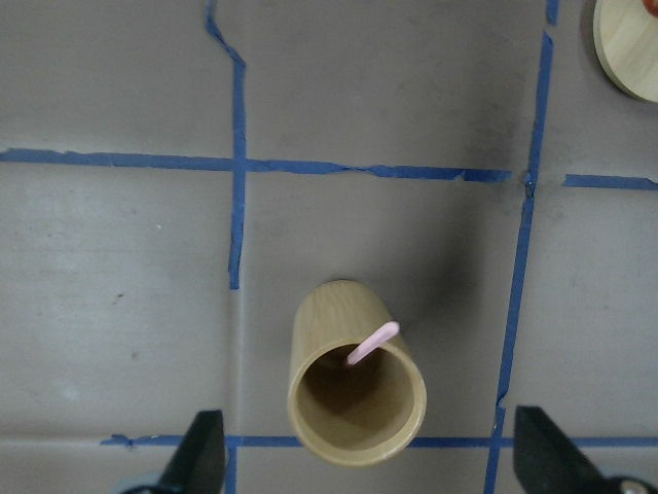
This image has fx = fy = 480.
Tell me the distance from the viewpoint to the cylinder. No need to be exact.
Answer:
0.33 m
